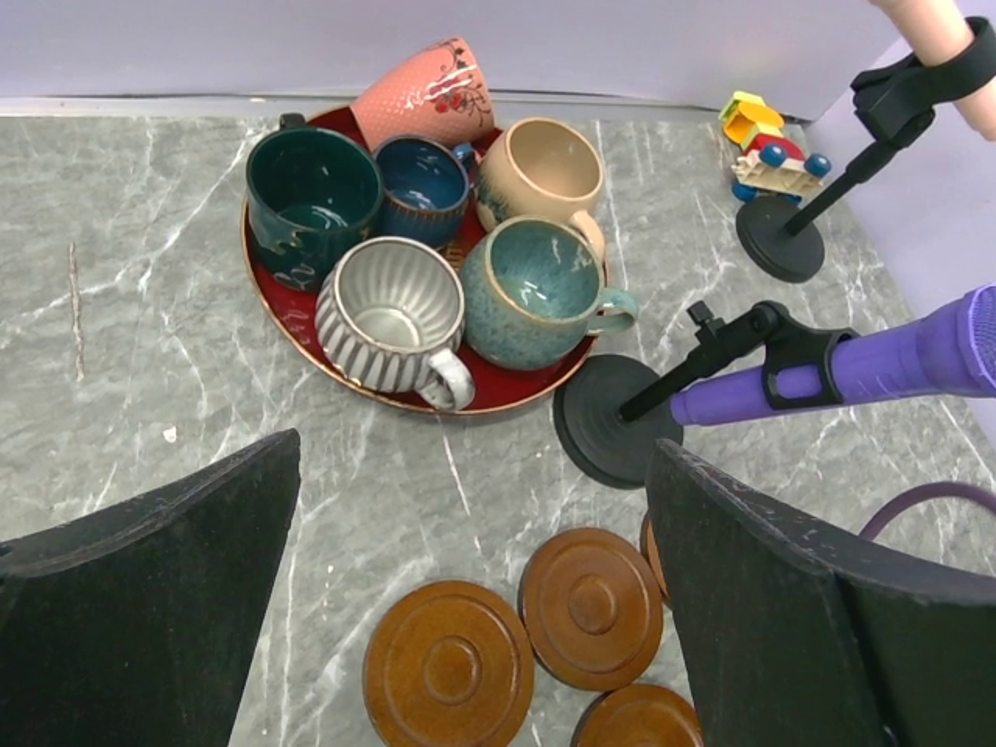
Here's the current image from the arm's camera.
| the pink cup length | 106 millimetres |
| the pink cup width across | 68 millimetres |
| the red plate @ (503, 389)–the pink cup @ (433, 97) distance | 236 millimetres |
